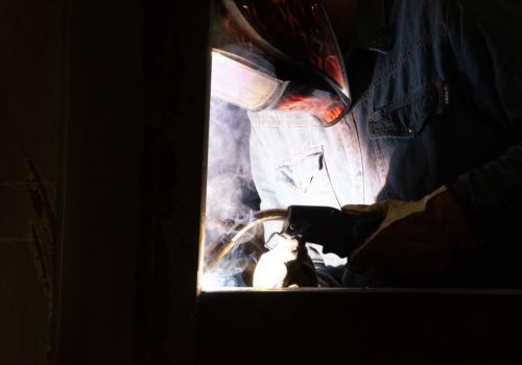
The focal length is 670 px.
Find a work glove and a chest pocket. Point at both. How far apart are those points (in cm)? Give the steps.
Work glove: at (412, 239), depth ≈ 94.7 cm
Chest pocket: at (408, 112), depth ≈ 116.6 cm
Gap in the image plane ≈ 20.7 cm
Depth gap = 116.6 − 94.7 = 21.9 cm
Total distance = √(gap in the image plane² + depth gap²) = √(20.7² + 21.9²) = 30.1 cm
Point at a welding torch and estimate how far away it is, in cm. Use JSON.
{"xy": [304, 228], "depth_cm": 102.4}
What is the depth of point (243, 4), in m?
0.965
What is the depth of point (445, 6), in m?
1.080
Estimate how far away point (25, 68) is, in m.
0.791
